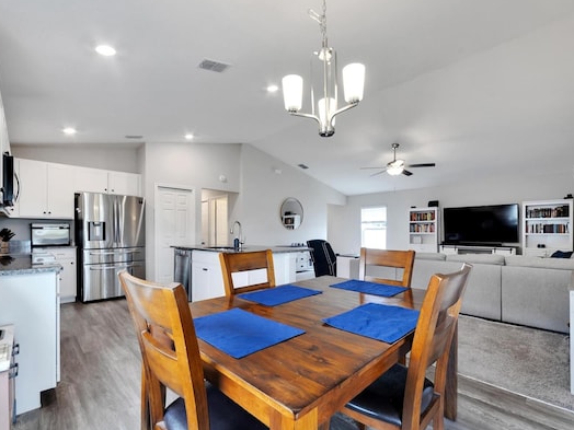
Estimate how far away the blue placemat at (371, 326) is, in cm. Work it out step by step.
Edges: (330, 317), (410, 334)
Real span ≈ 33.6 cm
Span in the image = sqrt((410 - 330)^2 + (334 - 317)^2) = 82 px
Focal length ≈ 300 px
Depth = focal length * real span / span in the image = 300 * 33.6 / 82 = 122.9 cm
